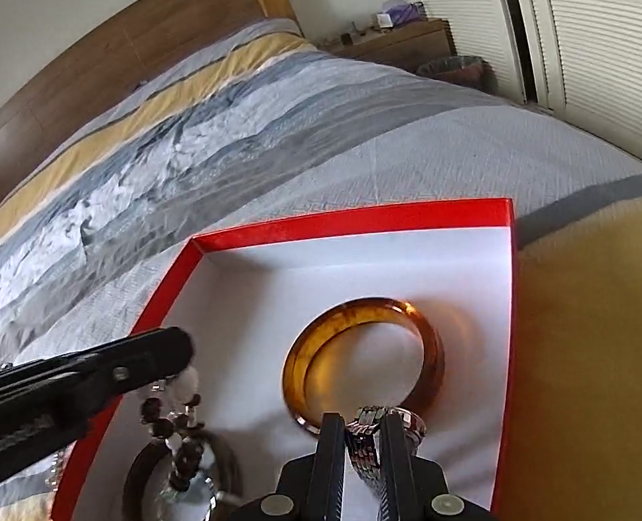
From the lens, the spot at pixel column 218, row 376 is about 22.0 cm away.
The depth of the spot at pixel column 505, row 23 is 106.8 cm.
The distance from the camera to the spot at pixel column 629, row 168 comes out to 22.6 cm.
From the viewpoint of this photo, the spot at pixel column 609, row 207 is 19.8 cm away.
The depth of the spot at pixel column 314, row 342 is 20.0 cm.
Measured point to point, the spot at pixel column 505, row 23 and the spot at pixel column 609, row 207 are 121.8 cm apart.
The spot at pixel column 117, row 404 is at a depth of 20.5 cm.
